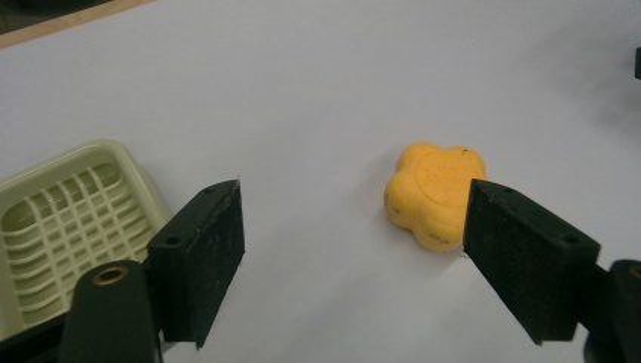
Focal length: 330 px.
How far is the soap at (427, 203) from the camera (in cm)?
19.5
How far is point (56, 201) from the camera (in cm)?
19.4
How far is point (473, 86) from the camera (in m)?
0.274
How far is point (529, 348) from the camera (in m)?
0.165
